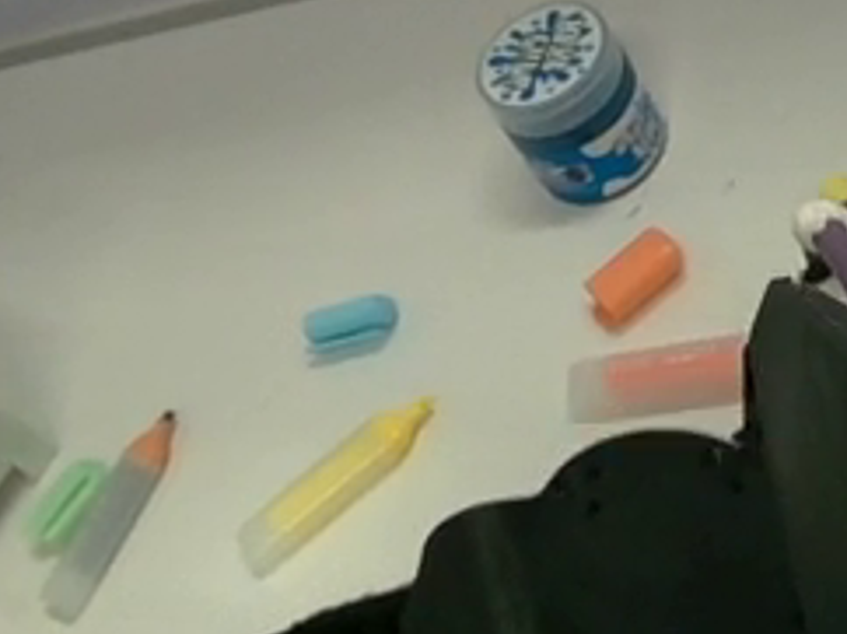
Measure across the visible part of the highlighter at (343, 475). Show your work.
True size ≈ 10.3 cm
Endpoints: (245, 557), (431, 403)
Size in the image = √((431 - 245)² + (557 - 403)²) = 241 px
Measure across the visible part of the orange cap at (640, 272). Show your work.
True size ≈ 4.3 cm
Endpoints: (595, 309), (676, 243)
Size in the image = √((676 - 595)² + (309 - 243)²) = 104 px
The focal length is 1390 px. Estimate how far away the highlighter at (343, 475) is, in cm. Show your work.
Distance = focal length × true size / size in the image = 1390 × 10.3 / 241 = 59.4 cm
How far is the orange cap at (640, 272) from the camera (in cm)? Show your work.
Distance = focal length × true size / size in the image = 1390 × 4.3 / 104 = 57.5 cm
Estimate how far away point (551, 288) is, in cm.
60.9
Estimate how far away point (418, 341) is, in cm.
62.7
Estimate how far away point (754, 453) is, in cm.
24.3
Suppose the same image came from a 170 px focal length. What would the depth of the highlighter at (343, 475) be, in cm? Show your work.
Distance = focal length × true size / size in the image = 170 × 10.3 / 241 = 7.3 cm
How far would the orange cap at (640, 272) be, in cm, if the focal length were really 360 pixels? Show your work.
Distance = focal length × true size / size in the image = 360 × 4.3 / 104 = 14.9 cm
